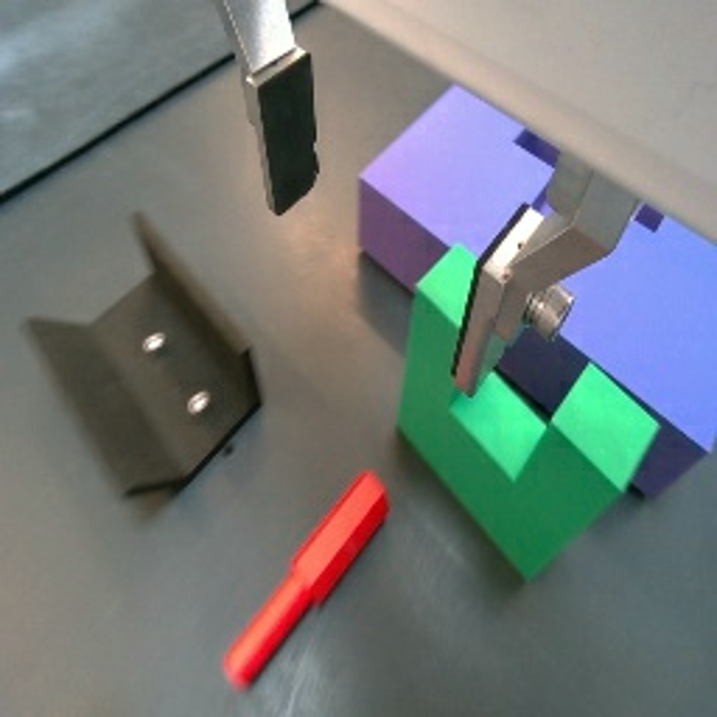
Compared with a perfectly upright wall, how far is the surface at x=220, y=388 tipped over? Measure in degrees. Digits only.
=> 89
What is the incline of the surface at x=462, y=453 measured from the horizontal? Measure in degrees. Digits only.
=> 90
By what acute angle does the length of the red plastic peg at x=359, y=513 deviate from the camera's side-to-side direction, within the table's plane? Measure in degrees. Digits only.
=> 45
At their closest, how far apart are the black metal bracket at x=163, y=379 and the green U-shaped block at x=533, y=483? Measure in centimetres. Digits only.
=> 8
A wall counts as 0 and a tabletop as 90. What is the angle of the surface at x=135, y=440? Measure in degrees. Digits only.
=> 38
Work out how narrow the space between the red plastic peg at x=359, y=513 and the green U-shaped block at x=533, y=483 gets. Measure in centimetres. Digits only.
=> 3
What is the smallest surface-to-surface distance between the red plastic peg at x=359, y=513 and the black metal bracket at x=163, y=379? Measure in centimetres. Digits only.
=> 7
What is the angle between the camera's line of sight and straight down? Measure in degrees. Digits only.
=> 34
